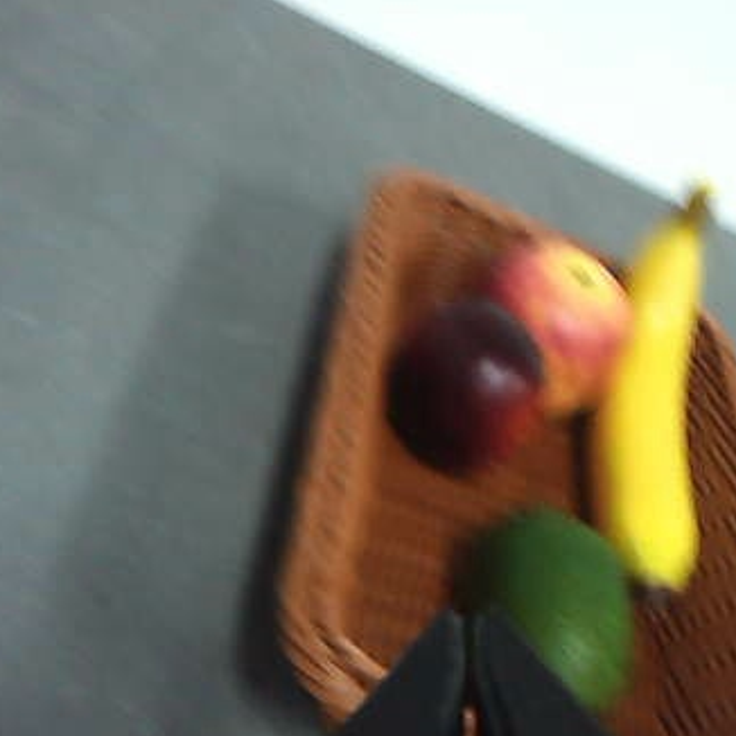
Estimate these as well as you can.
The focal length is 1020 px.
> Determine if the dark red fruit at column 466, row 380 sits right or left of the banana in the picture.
left
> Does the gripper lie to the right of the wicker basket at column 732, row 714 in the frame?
No
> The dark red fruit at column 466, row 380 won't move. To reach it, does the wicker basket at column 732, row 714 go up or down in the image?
up
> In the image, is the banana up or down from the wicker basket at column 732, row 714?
up
